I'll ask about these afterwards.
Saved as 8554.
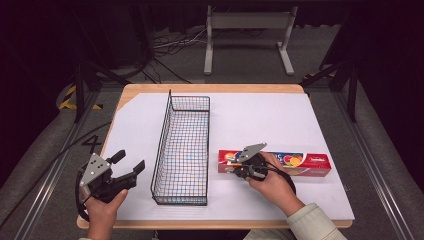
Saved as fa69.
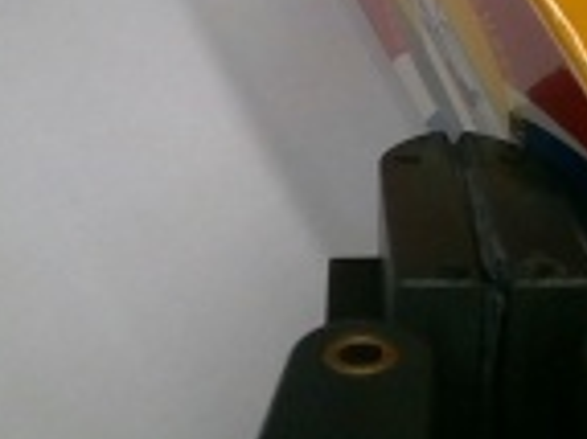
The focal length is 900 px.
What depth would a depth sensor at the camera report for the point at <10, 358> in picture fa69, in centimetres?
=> 12.6
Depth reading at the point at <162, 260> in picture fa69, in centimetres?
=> 12.8
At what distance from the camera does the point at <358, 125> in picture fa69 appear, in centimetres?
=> 13.1
